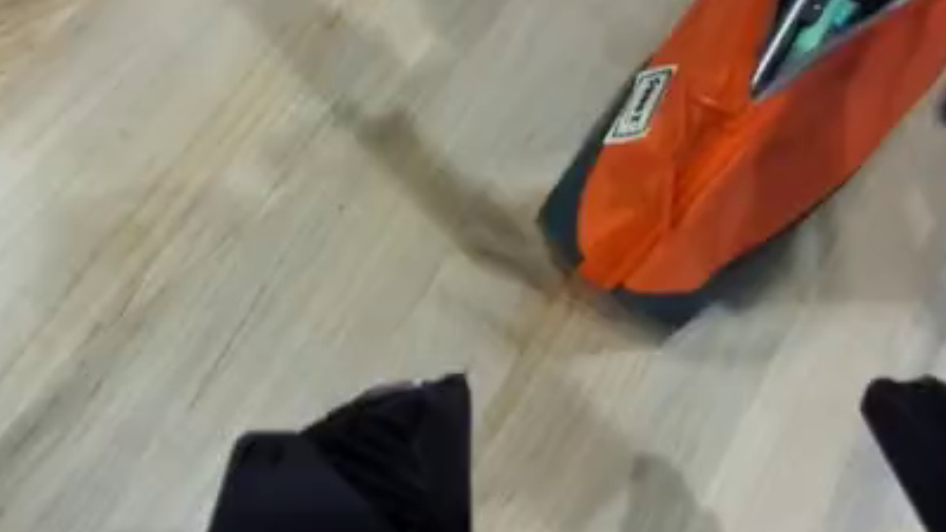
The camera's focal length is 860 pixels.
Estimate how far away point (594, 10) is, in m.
0.398
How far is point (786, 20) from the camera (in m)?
0.304
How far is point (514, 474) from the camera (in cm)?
32.9
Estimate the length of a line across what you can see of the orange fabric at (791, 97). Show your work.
Real span ≈ 8.9 cm
Edge pixels: (688, 12), (864, 158)
Apparent span = √((864 - 688)² + (158 - 12)²) = 229 px
